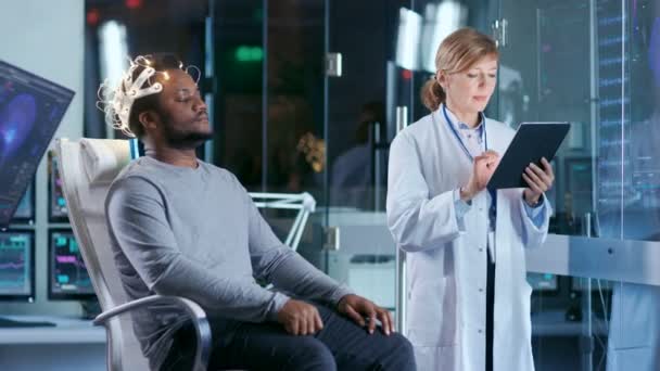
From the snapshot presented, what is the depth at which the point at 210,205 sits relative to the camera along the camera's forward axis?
2.57 meters

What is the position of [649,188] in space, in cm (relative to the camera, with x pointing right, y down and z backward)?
(92, 1, -311)

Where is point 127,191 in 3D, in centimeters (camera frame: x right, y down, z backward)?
(-46, 1, -248)

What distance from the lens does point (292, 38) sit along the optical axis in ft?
20.1

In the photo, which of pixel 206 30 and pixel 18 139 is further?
pixel 206 30

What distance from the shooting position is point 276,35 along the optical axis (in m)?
6.23

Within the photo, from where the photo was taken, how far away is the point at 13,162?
401 cm

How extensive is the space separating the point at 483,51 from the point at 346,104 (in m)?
2.55

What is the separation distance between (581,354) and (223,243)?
161 cm

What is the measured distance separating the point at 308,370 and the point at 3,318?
237cm

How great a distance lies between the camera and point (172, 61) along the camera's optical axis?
2.75 meters

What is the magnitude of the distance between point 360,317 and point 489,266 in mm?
473

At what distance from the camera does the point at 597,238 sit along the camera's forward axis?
336cm

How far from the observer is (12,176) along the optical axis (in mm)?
4012

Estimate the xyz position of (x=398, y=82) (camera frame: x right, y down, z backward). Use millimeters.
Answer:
(322, -479, -5055)

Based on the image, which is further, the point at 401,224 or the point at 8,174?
the point at 8,174

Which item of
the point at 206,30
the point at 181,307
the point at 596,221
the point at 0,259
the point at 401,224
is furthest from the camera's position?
the point at 206,30

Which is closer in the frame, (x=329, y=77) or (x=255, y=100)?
(x=329, y=77)

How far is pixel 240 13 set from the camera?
5.63 meters

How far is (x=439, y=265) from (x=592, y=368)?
104cm

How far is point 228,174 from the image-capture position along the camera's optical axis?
2.74m

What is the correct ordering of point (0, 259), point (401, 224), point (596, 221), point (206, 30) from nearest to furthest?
point (401, 224), point (596, 221), point (0, 259), point (206, 30)
